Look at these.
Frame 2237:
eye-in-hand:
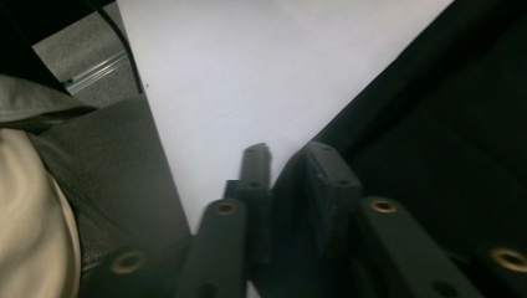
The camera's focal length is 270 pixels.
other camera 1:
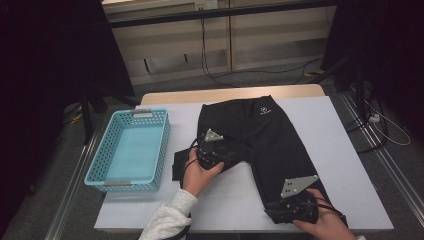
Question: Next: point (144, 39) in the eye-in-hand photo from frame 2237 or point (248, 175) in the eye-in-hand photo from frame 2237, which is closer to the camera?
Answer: point (248, 175) in the eye-in-hand photo from frame 2237

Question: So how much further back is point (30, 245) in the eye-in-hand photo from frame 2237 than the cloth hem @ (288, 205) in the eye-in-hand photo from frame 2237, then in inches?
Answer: 4.5

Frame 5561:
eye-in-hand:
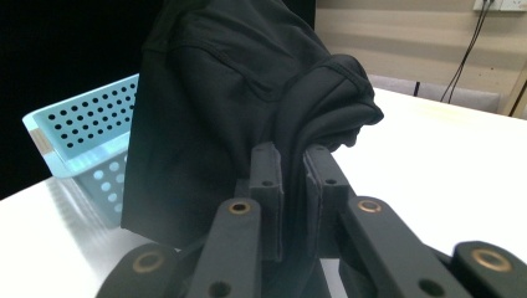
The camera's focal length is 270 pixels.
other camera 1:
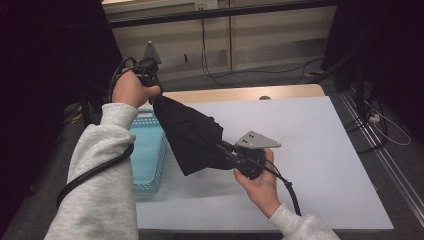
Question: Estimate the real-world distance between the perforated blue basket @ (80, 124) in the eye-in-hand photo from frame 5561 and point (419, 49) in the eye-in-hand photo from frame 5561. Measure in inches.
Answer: 56.8

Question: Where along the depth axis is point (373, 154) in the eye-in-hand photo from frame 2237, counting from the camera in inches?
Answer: 4.9

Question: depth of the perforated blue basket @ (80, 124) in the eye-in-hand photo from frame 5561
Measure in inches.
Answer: 15.8

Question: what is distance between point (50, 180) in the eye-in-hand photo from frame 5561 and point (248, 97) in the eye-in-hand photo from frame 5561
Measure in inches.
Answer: 14.5

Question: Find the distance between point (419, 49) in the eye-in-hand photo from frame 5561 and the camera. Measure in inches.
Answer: 51.3

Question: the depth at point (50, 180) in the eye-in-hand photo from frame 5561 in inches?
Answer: 14.8

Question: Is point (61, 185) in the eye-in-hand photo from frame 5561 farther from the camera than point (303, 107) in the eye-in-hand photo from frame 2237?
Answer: yes

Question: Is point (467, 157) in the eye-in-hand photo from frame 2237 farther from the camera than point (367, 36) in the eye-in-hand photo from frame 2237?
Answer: no

